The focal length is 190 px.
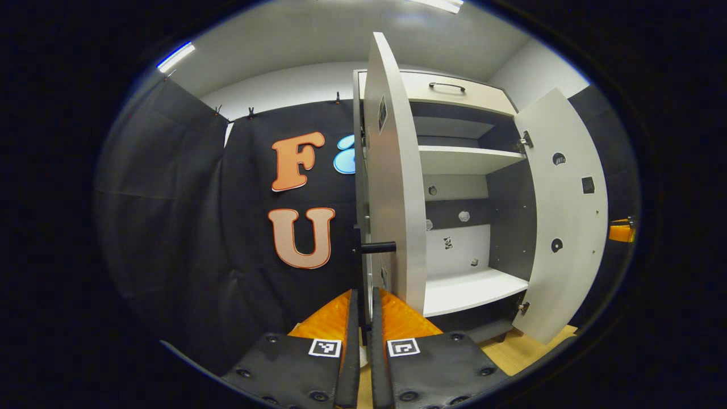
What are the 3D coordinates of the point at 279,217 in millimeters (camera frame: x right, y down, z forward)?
(-353, 50, 711)

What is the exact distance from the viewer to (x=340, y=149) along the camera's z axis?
28.10 inches

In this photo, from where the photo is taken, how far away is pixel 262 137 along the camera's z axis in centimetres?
74.3

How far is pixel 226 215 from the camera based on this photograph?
696mm

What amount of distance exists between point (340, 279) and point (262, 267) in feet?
1.22

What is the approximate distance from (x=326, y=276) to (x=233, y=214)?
1.800ft

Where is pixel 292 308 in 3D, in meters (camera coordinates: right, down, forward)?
(-0.342, 0.563, 0.707)

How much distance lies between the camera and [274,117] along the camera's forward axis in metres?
0.74

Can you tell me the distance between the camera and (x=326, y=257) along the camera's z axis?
713 millimetres

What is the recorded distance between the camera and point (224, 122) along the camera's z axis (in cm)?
73.8

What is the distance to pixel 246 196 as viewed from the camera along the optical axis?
2.408 feet

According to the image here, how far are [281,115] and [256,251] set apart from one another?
76.4cm

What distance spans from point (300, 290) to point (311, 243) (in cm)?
26.6

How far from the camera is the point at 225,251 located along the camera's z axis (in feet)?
2.22

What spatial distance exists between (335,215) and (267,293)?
0.57m

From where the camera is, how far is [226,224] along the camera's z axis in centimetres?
69.0

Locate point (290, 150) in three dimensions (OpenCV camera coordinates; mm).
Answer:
(-323, -283, 730)

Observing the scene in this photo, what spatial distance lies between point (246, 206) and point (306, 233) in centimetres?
34.0
